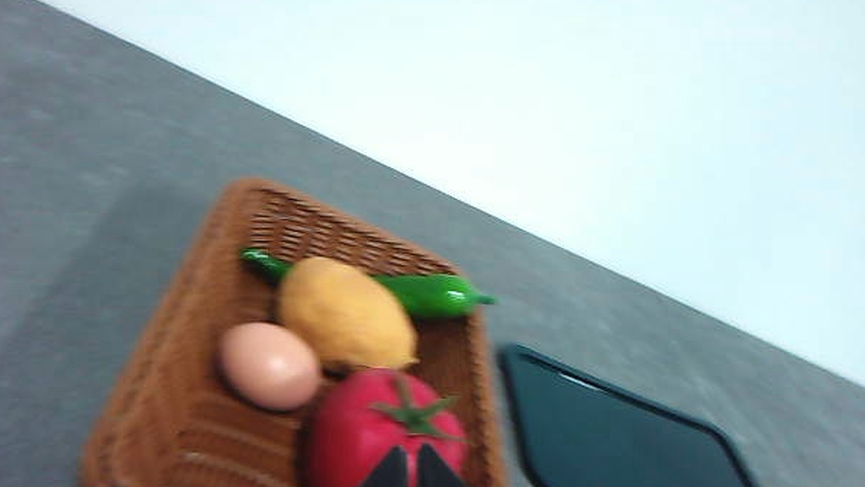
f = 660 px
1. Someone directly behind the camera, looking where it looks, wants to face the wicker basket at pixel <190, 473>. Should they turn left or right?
left
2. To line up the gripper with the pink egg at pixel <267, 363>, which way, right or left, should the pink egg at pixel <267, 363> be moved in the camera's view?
right
